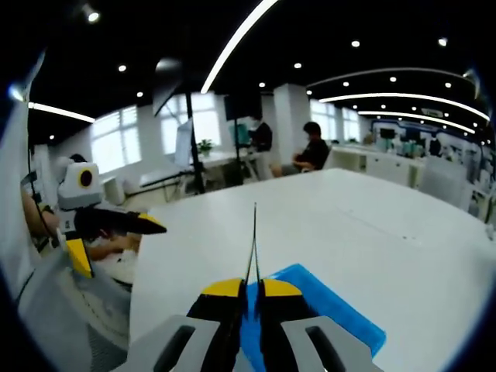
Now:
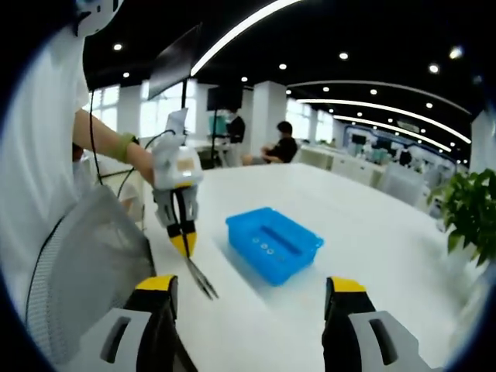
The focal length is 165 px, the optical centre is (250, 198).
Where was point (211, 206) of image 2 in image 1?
[219, 249]
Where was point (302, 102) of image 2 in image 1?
[325, 101]
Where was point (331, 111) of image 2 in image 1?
[355, 108]
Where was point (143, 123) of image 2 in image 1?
[166, 140]
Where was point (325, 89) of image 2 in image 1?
[345, 84]
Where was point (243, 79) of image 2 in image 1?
[261, 85]
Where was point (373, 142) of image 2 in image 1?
[402, 135]
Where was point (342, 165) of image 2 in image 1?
[376, 164]
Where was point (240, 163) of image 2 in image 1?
[270, 173]
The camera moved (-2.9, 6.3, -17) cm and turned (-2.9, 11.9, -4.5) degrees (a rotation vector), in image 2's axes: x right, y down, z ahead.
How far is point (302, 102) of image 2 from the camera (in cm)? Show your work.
Match in image 1: (325, 101)
Lens distortion: too large to triangulate
Depth by eye ≈ 495.8 cm
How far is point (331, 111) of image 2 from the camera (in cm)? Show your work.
Match in image 1: (355, 108)
Lens distortion: too large to triangulate
Depth by eye ≈ 518.8 cm
